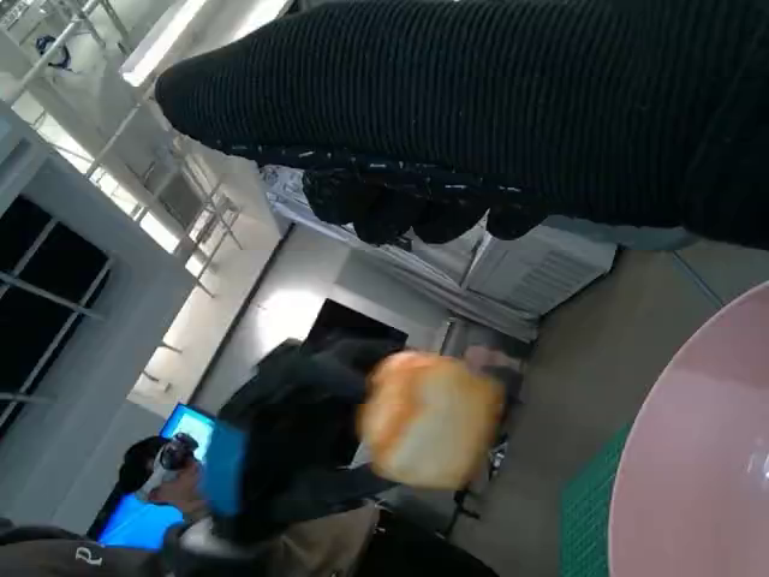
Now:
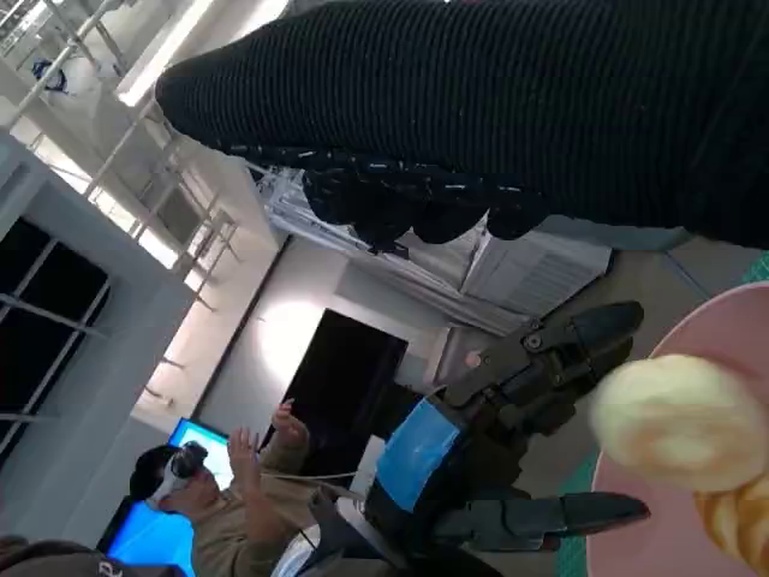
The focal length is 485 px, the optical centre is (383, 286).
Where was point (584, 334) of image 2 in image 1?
moved
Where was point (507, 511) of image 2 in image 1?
moved
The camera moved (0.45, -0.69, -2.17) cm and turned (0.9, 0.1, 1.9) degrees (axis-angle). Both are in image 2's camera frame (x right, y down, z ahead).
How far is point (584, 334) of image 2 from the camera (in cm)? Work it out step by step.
Same point in image 1: it moved, so can't triangulate
Depth by eye ≈ 20.1 cm
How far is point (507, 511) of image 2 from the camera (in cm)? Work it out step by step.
Same point in image 1: it moved, so can't triangulate
Depth by eye ≈ 17.5 cm
